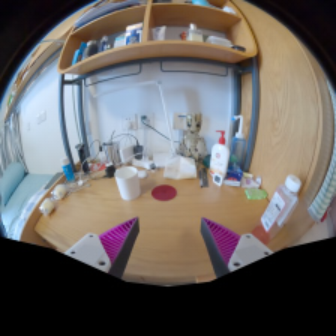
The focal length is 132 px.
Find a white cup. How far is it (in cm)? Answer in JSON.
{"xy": [129, 183], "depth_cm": 38.3}
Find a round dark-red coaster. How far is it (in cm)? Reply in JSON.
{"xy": [164, 192], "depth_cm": 44.8}
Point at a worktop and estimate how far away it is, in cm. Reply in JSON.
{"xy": [168, 210], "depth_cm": 37.5}
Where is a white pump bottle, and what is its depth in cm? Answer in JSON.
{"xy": [221, 156], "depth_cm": 46.0}
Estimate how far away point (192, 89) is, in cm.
55.5
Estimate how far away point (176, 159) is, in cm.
51.4
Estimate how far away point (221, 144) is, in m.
0.451
